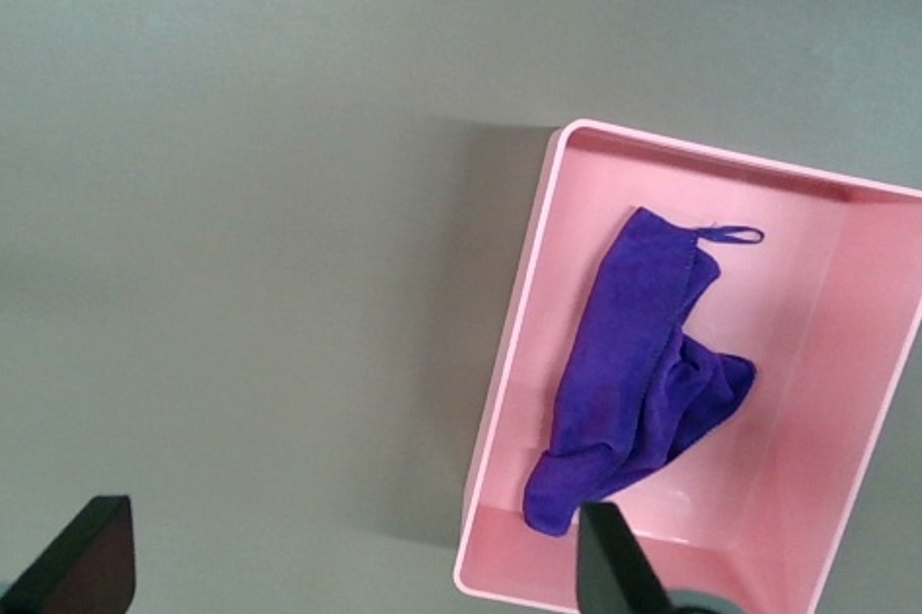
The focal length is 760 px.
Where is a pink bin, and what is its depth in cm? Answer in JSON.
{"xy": [741, 523], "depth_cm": 58.9}
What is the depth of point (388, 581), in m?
0.616
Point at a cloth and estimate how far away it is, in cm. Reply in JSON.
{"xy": [646, 390], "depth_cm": 55.1}
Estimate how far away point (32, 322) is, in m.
0.581
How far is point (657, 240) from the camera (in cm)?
54.4
